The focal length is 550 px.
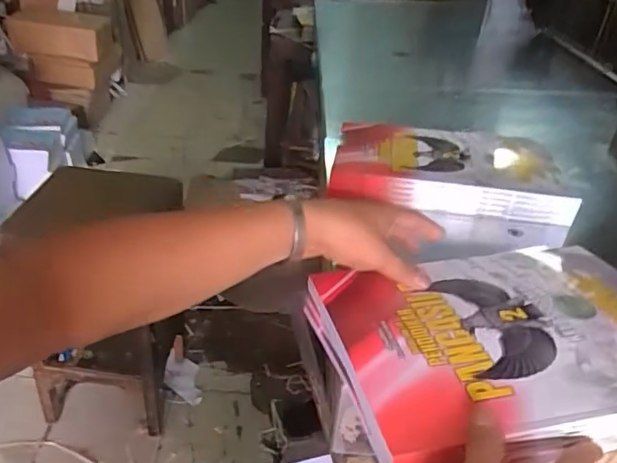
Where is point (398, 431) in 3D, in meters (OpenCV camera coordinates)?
(0.063, 0.142, 0.385)

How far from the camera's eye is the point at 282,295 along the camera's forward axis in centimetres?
169.8

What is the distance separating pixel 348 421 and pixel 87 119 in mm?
2432

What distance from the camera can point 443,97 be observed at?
3.517 feet

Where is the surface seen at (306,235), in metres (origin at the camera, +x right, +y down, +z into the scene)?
(-0.003, 0.006, 0.489)

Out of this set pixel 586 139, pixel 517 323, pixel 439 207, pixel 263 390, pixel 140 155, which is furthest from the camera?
pixel 140 155

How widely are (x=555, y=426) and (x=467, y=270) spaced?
0.180 metres

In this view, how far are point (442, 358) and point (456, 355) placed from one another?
0.012m

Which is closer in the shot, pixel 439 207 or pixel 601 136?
pixel 439 207

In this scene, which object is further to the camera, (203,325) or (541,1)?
(203,325)

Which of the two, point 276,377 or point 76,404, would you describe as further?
point 276,377

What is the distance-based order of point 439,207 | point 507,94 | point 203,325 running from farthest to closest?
point 203,325 → point 507,94 → point 439,207

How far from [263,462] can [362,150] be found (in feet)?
2.757

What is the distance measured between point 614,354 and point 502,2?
43.47 inches

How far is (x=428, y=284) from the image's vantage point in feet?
1.720

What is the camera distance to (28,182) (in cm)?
195.9

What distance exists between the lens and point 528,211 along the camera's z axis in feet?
2.213

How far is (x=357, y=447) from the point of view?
1.588ft

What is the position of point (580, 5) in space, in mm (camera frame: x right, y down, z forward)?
(563, -465, 1278)

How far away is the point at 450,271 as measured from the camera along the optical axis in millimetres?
540

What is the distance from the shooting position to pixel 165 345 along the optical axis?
4.399 feet

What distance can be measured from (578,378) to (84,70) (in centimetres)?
246.7

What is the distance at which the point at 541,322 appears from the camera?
481 mm
